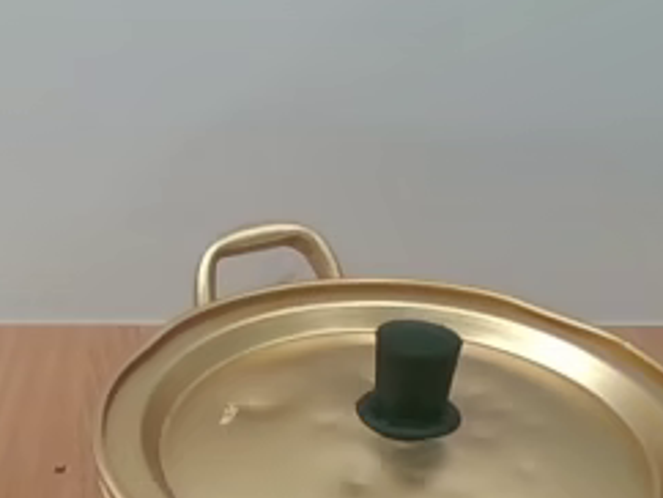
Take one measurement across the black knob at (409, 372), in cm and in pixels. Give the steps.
Physical span: about 3.2 cm
Edges: (407, 442), (411, 321)
Span in the image = sqrt((411 - 407)^2 + (442 - 321)^2) = 121 px
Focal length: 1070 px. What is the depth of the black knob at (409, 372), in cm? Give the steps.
Depth = focal length * physical span / span in the image = 1070 * 3.2 / 121 = 28.3 cm
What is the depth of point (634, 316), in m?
0.505
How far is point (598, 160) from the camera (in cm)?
46.3
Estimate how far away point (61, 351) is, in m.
0.470
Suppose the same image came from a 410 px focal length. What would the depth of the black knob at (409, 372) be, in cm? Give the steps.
Depth = focal length * physical span / span in the image = 410 * 3.2 / 121 = 10.8 cm
